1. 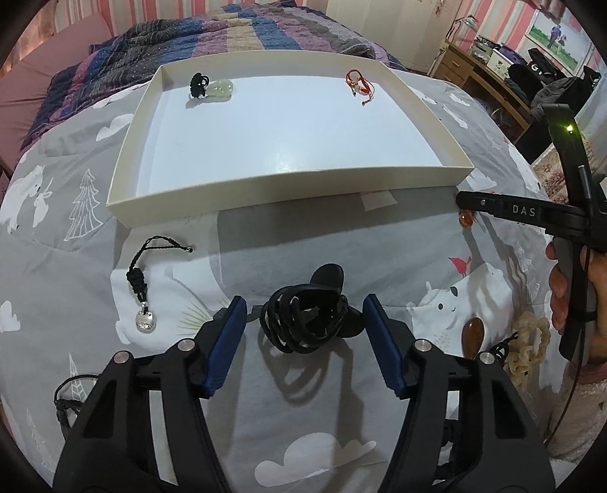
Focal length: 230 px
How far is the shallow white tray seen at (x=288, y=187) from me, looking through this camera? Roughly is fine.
About 16 cm
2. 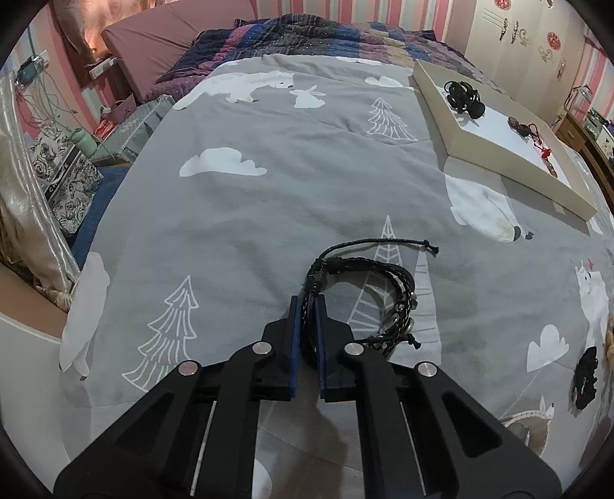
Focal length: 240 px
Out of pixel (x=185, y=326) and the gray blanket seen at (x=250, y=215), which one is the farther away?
The gray blanket seen at (x=250, y=215)
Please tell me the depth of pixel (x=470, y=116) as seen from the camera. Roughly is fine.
About 24 cm
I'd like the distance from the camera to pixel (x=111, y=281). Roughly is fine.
About 13 cm
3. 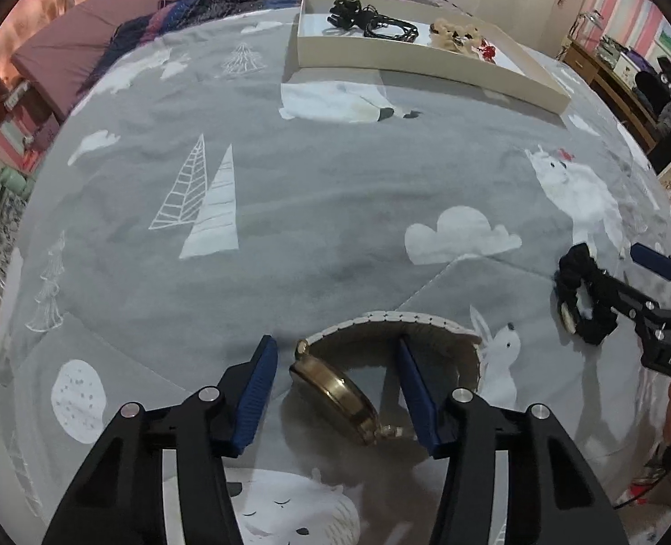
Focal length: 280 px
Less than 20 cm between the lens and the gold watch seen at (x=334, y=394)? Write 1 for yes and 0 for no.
1
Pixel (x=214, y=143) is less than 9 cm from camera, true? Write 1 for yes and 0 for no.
0
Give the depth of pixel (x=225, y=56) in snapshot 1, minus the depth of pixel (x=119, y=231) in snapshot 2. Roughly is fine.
7 cm
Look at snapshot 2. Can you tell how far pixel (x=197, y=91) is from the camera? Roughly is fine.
About 26 cm
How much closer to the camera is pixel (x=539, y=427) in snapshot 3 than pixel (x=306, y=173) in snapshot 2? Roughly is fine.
12 cm
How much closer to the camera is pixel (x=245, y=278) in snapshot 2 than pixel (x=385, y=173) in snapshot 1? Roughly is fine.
3 cm
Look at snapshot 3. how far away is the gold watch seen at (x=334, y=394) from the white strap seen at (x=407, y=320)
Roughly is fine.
About 4 cm
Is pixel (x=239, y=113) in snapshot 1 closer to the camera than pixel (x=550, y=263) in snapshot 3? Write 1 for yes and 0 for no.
0
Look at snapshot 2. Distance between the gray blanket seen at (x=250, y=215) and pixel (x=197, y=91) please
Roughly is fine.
About 25 cm
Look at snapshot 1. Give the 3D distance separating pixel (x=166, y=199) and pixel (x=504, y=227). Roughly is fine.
About 35 cm
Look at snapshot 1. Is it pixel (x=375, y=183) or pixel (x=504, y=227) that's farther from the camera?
Pixel (x=504, y=227)
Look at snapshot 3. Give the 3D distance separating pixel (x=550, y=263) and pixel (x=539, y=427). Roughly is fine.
About 14 cm
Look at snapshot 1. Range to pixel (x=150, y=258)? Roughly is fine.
About 14 cm
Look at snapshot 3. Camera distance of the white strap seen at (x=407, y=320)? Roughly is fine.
About 11 cm
